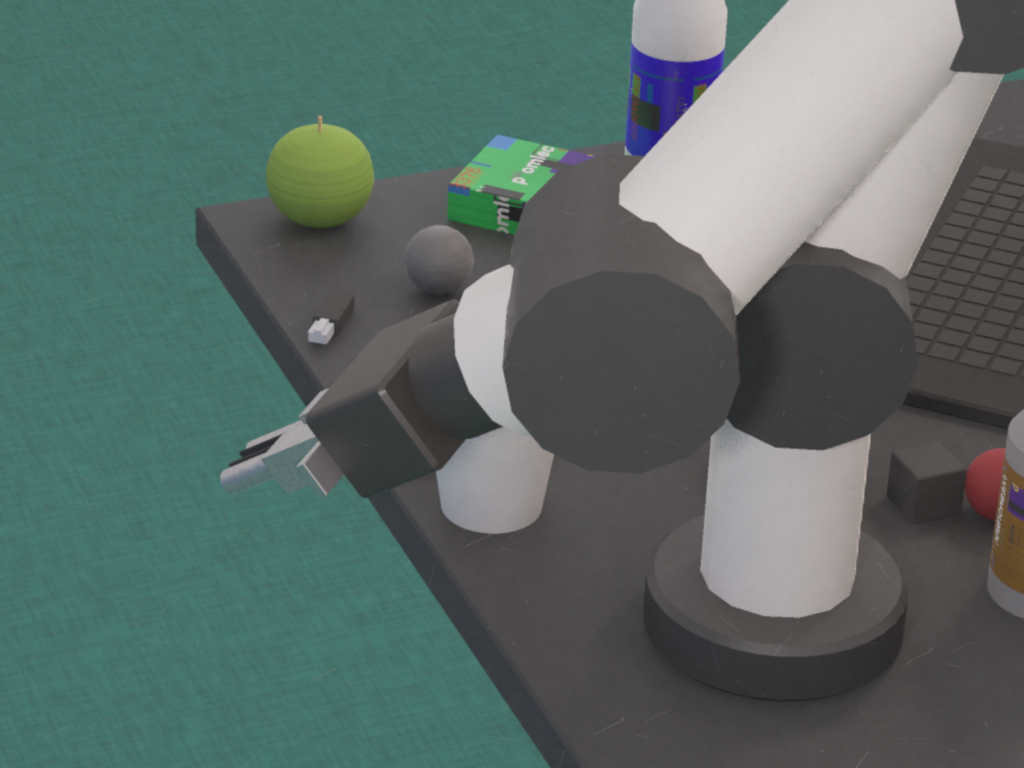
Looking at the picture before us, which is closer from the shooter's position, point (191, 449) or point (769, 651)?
point (769, 651)

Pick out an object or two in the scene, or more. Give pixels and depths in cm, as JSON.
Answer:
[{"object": "plug", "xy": [331, 316], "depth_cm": 188.6}]

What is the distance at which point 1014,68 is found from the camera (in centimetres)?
141.0

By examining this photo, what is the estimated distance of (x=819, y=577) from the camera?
1583 mm

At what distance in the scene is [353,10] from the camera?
4462mm

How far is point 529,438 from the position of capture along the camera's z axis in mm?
1673

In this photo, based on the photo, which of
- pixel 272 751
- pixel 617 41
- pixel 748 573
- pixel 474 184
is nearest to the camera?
pixel 748 573

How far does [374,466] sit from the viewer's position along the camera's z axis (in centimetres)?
149.4

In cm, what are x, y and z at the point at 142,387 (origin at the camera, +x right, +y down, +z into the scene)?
(-42.2, 0.4, 354.3)

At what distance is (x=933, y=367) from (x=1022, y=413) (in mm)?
229

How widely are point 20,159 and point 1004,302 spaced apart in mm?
2307

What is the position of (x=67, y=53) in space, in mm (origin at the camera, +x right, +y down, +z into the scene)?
(-616, -458, 4303)

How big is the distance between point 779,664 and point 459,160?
2.540 meters

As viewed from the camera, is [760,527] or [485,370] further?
[760,527]

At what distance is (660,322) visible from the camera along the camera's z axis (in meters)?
1.356

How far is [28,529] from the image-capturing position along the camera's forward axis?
3.285m

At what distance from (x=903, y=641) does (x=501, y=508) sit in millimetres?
231

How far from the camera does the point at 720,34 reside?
198.1 centimetres
